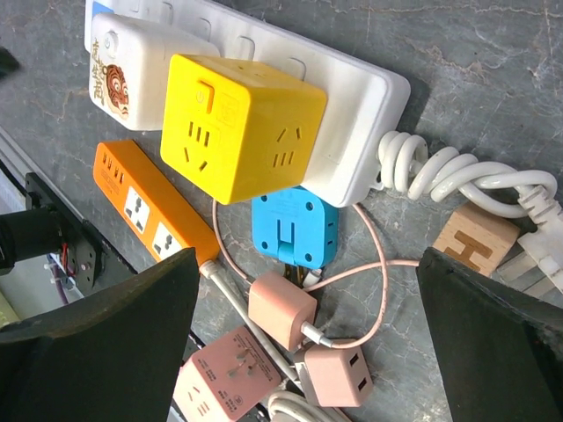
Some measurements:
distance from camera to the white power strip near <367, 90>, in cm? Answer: 19.4 cm.
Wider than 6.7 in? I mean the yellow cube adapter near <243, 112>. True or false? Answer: False.
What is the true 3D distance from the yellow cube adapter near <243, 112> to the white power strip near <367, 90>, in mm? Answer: 67 mm.
